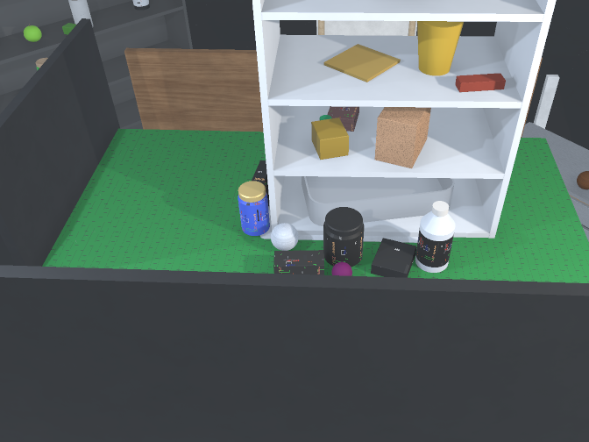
1. At what distance from the camera does the point at x=319, y=310 appear? Roughly is fine.
Approx. 0.73 m.
2. How much distance separates the camera from the bottle at pixel x=435, y=238? Roughly is fine.
Approx. 1.10 m.
3. Range to the jar at pixel x=343, y=236? Roughly is fine.
Approx. 1.12 m.
4. Could you estimate how far the box at pixel x=393, y=259 is from the camera? Roughly is fine.
Approx. 1.15 m.
